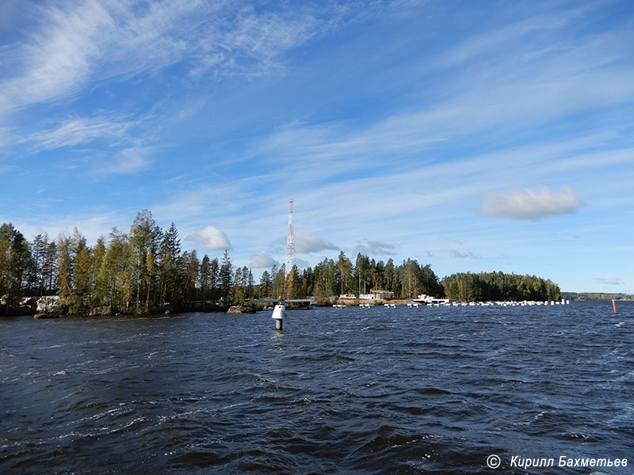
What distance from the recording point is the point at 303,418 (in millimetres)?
14242

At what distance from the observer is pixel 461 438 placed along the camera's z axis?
1230 centimetres

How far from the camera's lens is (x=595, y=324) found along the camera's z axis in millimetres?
60094

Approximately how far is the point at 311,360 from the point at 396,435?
14686 millimetres

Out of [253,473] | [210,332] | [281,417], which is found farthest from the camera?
[210,332]

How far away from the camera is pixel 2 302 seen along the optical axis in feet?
241

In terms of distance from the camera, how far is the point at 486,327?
177 ft

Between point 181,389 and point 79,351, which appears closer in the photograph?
point 181,389

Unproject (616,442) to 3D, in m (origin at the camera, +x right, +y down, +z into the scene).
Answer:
(9.40, 6.45, 12.08)

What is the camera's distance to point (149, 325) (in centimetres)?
5291

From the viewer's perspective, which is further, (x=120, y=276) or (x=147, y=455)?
(x=120, y=276)

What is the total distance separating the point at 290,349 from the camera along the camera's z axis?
32.0 m

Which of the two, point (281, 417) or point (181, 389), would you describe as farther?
point (181, 389)

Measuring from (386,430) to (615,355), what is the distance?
2601 centimetres

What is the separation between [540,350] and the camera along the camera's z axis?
31141 millimetres

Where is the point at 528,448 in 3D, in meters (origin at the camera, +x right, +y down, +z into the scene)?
(6.35, 6.35, 11.59)

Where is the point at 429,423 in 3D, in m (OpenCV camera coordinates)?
(3.99, 6.61, 13.70)

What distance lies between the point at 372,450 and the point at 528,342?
102ft

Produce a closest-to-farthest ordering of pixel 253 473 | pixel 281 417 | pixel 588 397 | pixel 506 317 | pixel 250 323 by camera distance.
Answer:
pixel 253 473 < pixel 281 417 < pixel 588 397 < pixel 250 323 < pixel 506 317

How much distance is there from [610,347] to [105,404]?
38.5m

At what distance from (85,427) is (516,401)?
16639mm

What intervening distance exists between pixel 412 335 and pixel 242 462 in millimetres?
35157

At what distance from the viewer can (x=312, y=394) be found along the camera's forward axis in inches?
698
